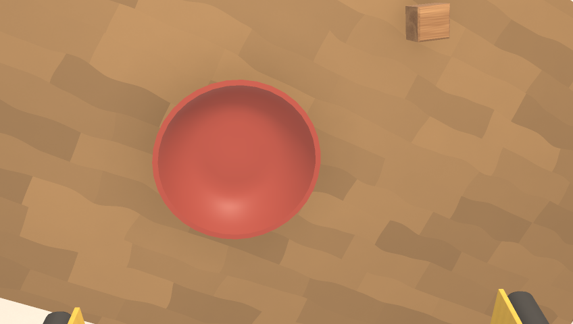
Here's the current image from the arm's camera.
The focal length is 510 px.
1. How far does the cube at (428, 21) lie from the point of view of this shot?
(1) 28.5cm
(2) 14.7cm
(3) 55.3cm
(1) 28.5cm
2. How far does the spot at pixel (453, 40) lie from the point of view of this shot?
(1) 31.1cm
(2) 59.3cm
(1) 31.1cm
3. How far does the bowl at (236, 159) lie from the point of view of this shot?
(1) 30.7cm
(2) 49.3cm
(1) 30.7cm
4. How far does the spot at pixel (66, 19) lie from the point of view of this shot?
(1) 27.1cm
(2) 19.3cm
(1) 27.1cm
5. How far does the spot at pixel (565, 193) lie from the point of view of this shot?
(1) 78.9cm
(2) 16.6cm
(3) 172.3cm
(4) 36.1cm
(4) 36.1cm
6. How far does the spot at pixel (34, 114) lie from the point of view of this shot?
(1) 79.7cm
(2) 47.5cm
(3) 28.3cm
(3) 28.3cm
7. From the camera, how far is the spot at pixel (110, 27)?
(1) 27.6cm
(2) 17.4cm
(1) 27.6cm
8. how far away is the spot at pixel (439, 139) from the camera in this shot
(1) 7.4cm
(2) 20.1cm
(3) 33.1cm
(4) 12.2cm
(3) 33.1cm
